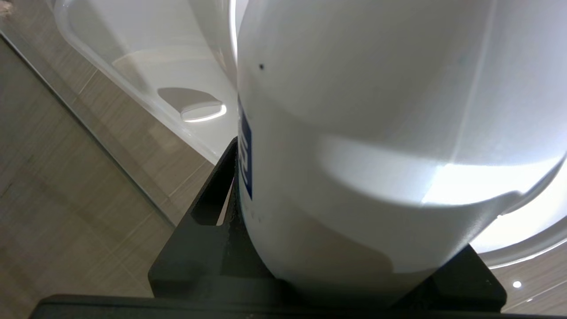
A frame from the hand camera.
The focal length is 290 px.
How far is the surface at (77,283) located from the surface at (148,13)? Reply in plain English.
Answer:
I'd say 78.7 cm.
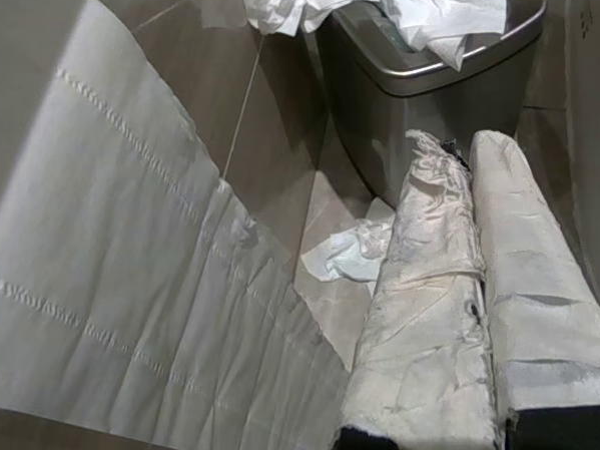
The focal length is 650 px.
How far is the surface at (210,96) located from the surface at (563,182)? Reply in plain English.
Answer:
I'd say 49.1 cm.
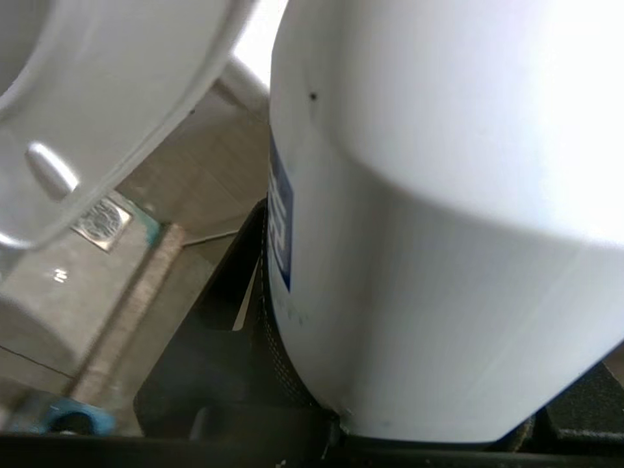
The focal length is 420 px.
How far is the surface at (50,314) located from the surface at (107,177)? Reply in plain English.
Answer:
I'd say 68.1 cm.
